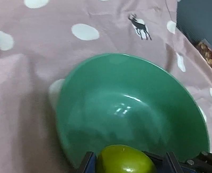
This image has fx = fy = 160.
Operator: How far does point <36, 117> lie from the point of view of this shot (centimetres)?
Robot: 18.5 cm.
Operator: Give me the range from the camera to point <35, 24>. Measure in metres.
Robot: 0.339 m.
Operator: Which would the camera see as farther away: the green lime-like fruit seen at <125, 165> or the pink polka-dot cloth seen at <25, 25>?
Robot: The pink polka-dot cloth.
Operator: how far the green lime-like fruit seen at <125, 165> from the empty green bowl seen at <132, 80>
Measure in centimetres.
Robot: 18.8 cm.
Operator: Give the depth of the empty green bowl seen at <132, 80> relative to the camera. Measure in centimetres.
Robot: 27.1 cm.
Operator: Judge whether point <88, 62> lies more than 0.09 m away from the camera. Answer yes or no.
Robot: Yes.
